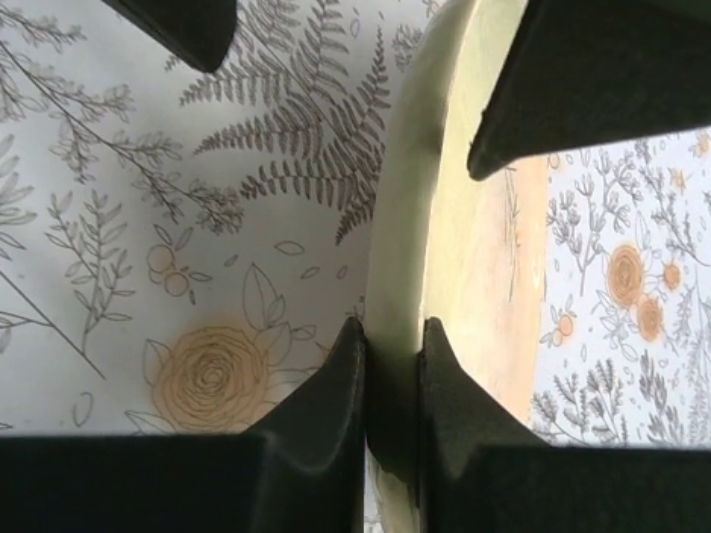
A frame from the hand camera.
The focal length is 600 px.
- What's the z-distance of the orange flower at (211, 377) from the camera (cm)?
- The camera is 22.3cm from the orange flower at (211, 377).
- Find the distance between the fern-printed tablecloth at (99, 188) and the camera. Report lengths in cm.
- 20.1cm.
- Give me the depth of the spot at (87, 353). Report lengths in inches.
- It's roughly 7.9in from the lens.
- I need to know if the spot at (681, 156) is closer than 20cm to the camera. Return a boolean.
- false
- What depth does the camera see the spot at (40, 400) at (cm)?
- I'd estimate 19.3cm.
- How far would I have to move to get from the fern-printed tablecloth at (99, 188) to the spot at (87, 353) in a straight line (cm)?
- I get 5.4cm.
